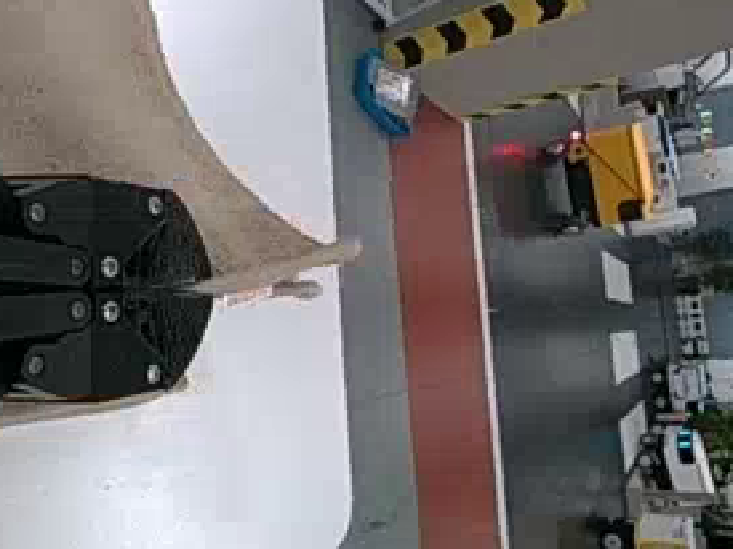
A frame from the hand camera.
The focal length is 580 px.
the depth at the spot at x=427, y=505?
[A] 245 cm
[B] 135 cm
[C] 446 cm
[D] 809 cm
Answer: A
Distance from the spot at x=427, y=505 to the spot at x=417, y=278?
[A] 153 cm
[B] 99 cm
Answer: B
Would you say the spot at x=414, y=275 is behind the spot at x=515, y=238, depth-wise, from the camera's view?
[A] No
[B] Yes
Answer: A
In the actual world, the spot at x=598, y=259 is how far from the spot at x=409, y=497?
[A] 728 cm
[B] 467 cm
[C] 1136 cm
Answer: B
